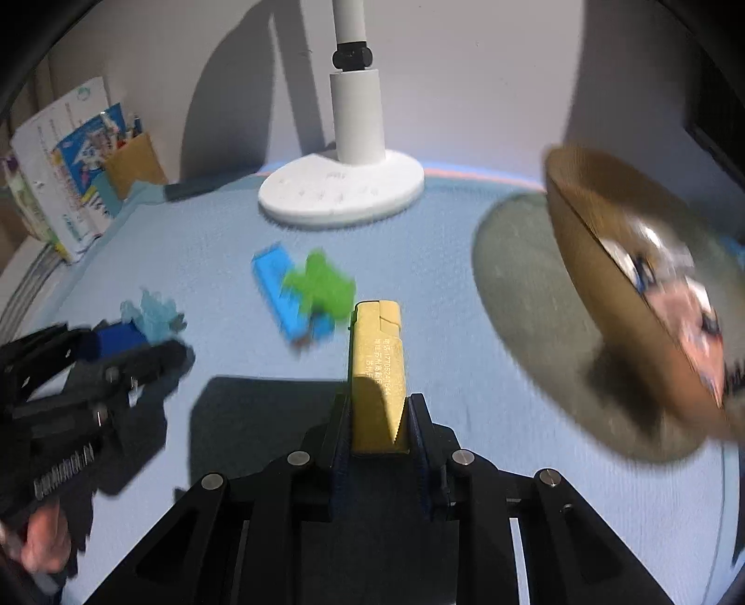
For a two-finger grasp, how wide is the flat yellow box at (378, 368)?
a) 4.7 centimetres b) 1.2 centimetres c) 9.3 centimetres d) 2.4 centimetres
d)
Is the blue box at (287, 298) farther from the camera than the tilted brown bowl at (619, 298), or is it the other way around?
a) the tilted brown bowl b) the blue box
b)
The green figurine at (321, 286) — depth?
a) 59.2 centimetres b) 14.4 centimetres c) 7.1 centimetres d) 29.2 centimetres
b)
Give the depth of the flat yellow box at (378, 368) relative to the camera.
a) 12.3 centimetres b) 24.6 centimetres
a)
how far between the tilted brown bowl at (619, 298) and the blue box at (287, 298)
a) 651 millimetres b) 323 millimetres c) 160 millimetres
c)
